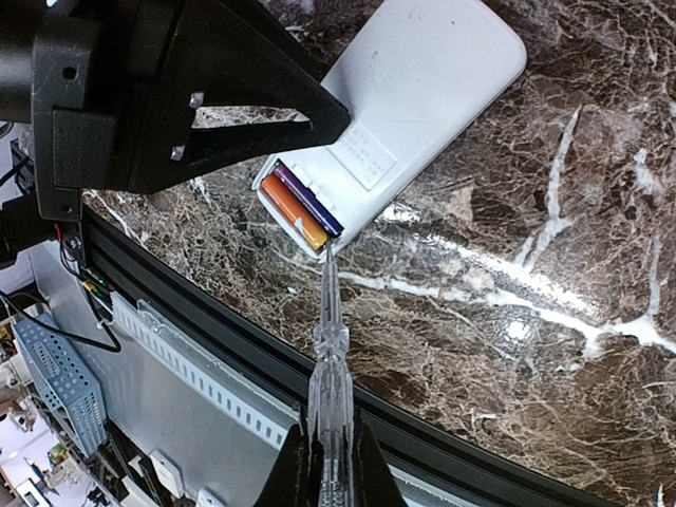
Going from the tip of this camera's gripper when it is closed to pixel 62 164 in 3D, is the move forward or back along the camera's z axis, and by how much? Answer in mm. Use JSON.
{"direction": "back", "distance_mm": 24}

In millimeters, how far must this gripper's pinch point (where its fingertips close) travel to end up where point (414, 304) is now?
91

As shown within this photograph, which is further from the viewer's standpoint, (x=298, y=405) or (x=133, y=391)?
(x=133, y=391)

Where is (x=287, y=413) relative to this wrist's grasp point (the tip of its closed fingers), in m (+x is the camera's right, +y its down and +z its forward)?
(-0.031, 0.068, 0.159)

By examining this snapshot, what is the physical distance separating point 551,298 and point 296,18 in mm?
171

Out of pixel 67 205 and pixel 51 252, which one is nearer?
pixel 67 205

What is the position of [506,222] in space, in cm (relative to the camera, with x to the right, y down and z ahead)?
(7.3, -1.3, 13.5)

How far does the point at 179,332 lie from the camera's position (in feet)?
0.939

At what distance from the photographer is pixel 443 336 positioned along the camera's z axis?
169 millimetres

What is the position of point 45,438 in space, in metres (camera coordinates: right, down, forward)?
(-2.326, 1.522, 2.077)

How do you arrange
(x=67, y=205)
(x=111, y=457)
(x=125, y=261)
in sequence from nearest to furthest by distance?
(x=67, y=205) → (x=125, y=261) → (x=111, y=457)

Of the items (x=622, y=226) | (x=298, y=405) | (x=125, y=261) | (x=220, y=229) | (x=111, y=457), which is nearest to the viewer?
(x=622, y=226)

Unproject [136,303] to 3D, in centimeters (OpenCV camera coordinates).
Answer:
(-18.7, 4.8, 31.9)

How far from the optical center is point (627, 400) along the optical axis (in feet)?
0.419

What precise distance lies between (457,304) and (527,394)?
63 mm

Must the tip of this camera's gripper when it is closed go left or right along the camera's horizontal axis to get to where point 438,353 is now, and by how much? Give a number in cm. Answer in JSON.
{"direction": "right", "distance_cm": 5.6}

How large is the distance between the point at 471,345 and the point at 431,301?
0.031m

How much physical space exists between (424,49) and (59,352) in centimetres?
68.4

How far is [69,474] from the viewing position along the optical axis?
2.003m

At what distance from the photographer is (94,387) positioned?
1.623 ft

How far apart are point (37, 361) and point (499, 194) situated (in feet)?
2.226

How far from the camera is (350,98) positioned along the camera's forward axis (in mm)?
130

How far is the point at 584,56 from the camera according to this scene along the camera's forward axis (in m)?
0.096

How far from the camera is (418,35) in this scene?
0.107 m

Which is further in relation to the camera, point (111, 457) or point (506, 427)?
point (111, 457)

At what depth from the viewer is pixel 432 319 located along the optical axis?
16.8 centimetres

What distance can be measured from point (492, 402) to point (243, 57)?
0.190 metres
